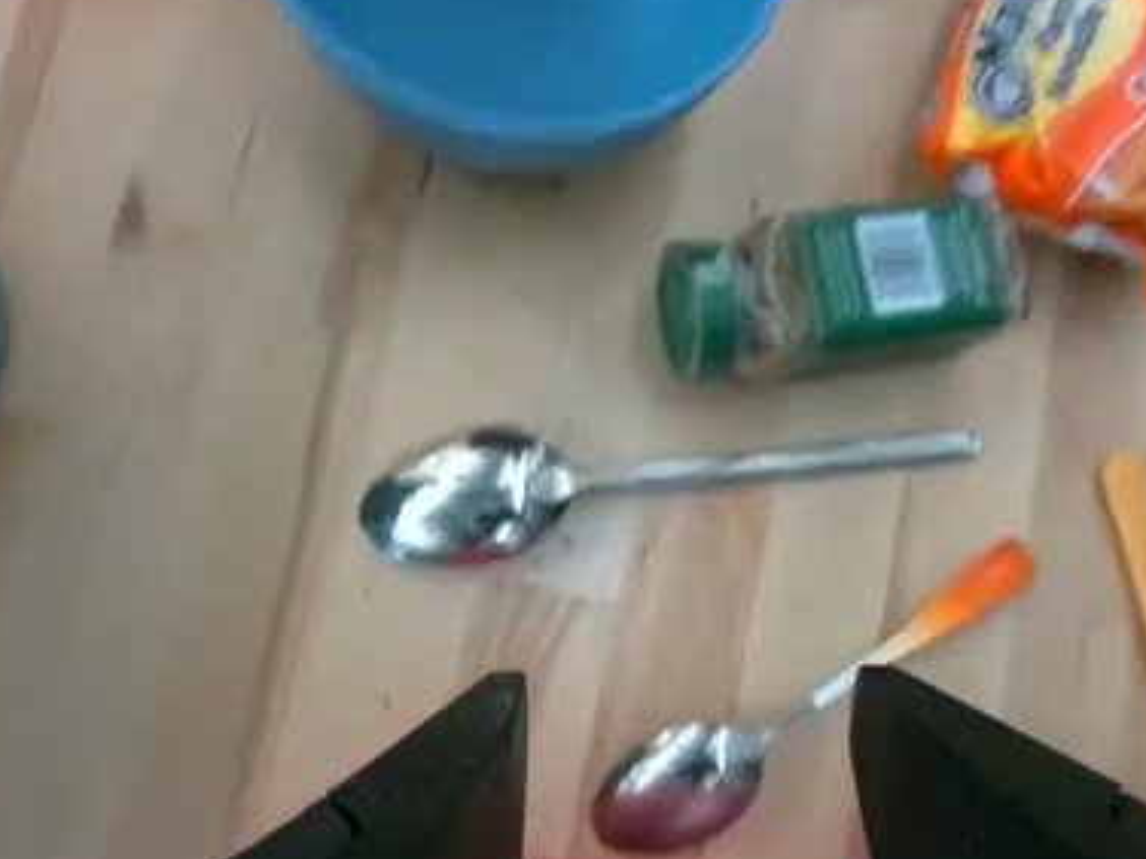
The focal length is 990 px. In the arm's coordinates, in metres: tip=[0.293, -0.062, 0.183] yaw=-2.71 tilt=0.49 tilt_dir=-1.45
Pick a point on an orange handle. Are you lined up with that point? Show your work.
Orange handle: pixel (928, 619)
Spot straight below the gripper: (534, 673)
Gap right in the picture ≈ 0.126 m
Gap up in the picture ≈ 0.017 m
Picture right, in the arm's axes = (cos(yaw), sin(yaw)) = (cos(-2.71), sin(-2.71)) = (-0.908, -0.418)
Picture up, in the arm's axes = (-sin(yaw), cos(yaw)) = (0.418, -0.908)
Move = gap right * picture right + gap up * picture up = 0.126 * (-0.908, -0.418) + 0.017 * (0.418, -0.908) = (-0.107, -0.068) m
Goal = tip + move = (0.293, -0.062) + (-0.107, -0.068) = (0.186, -0.130) m
Distance to move = sqrt((-0.107)^2 + (-0.068)^2) = 0.127 m
Lined up (within 0.02 m)? 0.127 >= 0.02, so no
